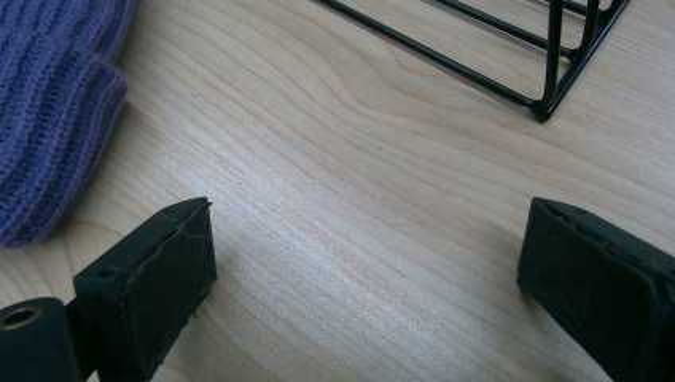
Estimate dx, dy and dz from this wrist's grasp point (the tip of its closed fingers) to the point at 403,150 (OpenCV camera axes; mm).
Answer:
(14, -20, 5)

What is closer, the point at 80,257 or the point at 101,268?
the point at 101,268

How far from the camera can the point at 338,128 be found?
0.122 meters

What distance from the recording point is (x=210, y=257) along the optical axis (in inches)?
3.35

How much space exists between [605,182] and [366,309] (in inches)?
3.47

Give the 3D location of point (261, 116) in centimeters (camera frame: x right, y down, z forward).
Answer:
(-2.7, -2.7, 12.5)

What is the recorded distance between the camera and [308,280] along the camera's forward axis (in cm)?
9.8

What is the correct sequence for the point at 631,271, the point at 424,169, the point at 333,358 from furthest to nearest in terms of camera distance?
the point at 424,169, the point at 333,358, the point at 631,271

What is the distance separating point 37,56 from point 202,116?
0.161 ft

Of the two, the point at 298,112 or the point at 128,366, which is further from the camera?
the point at 298,112

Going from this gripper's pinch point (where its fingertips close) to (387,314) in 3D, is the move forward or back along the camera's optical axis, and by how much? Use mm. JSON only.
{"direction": "back", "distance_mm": 19}

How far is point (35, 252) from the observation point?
10.2 cm

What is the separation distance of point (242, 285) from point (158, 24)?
123mm

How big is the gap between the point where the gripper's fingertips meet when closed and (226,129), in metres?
0.056

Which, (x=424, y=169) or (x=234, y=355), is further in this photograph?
(x=424, y=169)

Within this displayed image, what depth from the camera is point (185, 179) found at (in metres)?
0.113

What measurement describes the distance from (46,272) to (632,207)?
177mm

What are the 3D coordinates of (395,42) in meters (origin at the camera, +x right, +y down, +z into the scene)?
(0.024, -0.061, 0.142)

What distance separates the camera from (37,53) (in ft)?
0.342

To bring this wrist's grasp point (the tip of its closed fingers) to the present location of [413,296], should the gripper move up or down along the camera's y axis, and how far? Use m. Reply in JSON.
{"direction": "down", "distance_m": 0.023}

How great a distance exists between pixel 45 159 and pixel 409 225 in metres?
0.108

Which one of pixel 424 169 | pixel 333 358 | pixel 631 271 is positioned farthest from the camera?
pixel 424 169

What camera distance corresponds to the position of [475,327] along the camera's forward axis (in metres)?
0.092

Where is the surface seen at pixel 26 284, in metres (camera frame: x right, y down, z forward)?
(-0.089, 0.027, 0.098)

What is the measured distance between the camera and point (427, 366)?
8.8 centimetres

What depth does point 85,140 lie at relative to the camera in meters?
0.106
